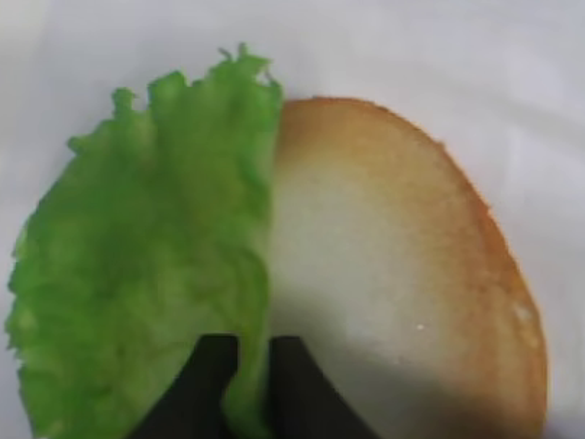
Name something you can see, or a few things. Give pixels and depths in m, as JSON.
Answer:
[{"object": "ruffled green lettuce", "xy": [139, 278], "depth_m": 0.146}]

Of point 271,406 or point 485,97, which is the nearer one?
point 271,406

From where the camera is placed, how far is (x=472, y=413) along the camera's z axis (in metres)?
0.13

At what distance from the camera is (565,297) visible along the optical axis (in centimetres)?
13.7

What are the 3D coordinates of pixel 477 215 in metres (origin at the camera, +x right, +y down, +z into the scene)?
(0.033, -0.001, 0.129)

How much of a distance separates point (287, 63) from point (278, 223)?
1.51 inches

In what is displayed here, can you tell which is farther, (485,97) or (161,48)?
(161,48)

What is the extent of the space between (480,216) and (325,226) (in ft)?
0.09

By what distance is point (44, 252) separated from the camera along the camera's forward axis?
0.513ft

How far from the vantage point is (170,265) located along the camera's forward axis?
0.14 metres

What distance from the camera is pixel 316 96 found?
0.503ft

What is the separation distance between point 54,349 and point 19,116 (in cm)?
6.5

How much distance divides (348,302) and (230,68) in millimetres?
52

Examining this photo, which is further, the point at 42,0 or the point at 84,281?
the point at 42,0

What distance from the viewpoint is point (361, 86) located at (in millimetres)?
150

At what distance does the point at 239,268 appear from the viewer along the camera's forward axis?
135mm

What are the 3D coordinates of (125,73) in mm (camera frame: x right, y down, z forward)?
(-41, -36, 171)

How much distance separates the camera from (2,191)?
187mm
